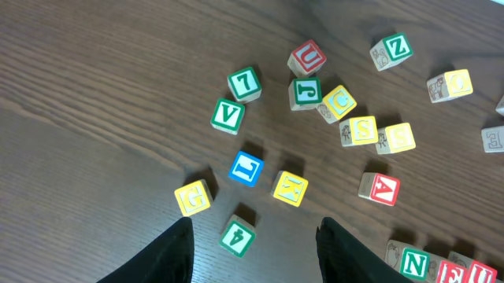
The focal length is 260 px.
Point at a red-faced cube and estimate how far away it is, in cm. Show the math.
Position in the image: (379, 189)
Endpoints: (375, 200), (383, 174)
Span in the image = √((383 − 375)² + (200 − 174)²) = 27 px
True span ≈ 3.0 cm
Distance = focal length × true span ÷ span in the image = 260 × 3.0 ÷ 27 = 28.9 cm
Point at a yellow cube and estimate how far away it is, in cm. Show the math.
Position in the image: (193, 196)
Endpoints: (179, 204), (209, 191)
Span in the image = √((209 − 179)² + (204 − 191)²) = 33 px
True span ≈ 3.3 cm
Distance = focal length × true span ÷ span in the image = 260 × 3.3 ÷ 33 = 26.0 cm
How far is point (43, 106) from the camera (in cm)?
29.9
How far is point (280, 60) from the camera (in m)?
0.319
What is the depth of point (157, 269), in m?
0.062
